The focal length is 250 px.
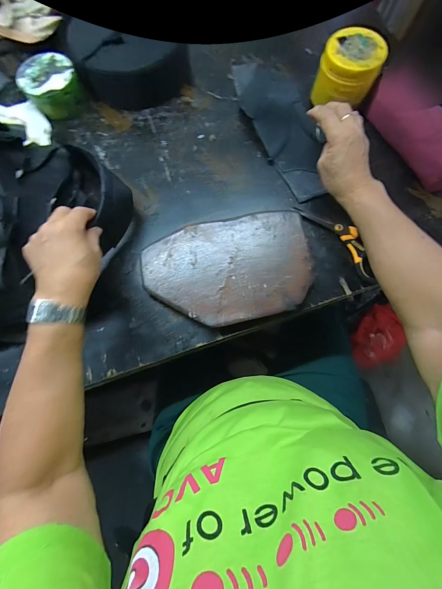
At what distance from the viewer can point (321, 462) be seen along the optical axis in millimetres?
223

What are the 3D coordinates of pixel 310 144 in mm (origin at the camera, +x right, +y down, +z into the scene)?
(156, -262, 432)

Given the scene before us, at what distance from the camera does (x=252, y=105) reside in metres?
0.482

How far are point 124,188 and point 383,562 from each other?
47.0 centimetres

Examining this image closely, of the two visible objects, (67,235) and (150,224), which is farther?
(150,224)

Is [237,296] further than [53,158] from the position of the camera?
No

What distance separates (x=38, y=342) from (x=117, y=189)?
0.768 ft

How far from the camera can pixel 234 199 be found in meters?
0.451

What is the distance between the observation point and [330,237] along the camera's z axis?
423mm

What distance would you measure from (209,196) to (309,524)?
449 millimetres

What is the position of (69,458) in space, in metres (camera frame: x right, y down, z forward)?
(-0.165, 0.178, 0.270)

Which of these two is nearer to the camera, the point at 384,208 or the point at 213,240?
the point at 384,208

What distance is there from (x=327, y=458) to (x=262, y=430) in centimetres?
6.8

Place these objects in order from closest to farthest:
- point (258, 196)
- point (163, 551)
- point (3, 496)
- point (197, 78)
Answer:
point (163, 551)
point (3, 496)
point (258, 196)
point (197, 78)

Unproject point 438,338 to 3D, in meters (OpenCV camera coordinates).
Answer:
(0.241, 0.049, 0.275)

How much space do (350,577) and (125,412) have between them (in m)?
1.101

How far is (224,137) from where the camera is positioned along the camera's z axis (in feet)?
1.571

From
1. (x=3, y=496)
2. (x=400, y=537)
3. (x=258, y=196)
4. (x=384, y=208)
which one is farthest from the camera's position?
(x=258, y=196)

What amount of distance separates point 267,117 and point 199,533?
21.62 inches

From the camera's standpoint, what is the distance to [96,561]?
0.214 m

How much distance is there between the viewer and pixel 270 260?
397mm

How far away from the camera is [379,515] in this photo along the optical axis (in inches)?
6.94

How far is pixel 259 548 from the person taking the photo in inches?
7.20
